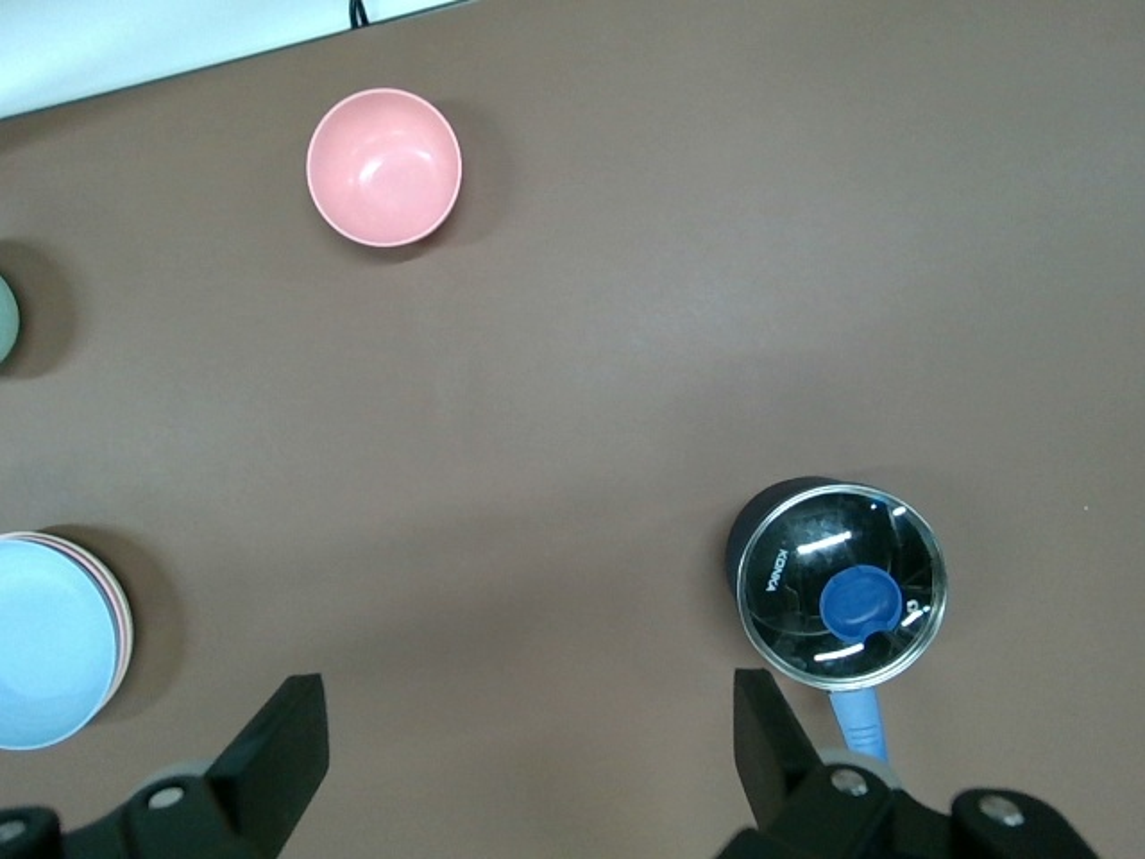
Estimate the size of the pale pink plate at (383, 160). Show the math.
True span ≈ 13.7 cm
Edges: (383, 88), (383, 246)
Apparent span = 246 - 88 = 158 px
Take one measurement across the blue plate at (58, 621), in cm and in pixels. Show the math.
True span ≈ 17.5 cm
Edges: (59, 552), (59, 741)
Apparent span = 741 - 552 = 189 px
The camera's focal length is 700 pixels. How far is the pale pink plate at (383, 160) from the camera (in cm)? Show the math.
Distance = focal length * true span / apparent span = 700 * 13.7 / 158 = 60.7 cm
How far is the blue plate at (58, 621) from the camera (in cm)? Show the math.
Distance = focal length * true span / apparent span = 700 * 17.5 / 189 = 64.8 cm
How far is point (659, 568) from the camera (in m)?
0.66
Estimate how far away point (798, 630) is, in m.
0.56
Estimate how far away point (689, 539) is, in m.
0.66
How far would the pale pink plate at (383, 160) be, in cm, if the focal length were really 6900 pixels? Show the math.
Distance = focal length * true span / apparent span = 6900 * 13.7 / 158 = 598.3 cm
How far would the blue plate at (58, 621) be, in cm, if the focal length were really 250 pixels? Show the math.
Distance = focal length * true span / apparent span = 250 * 17.5 / 189 = 23.1 cm
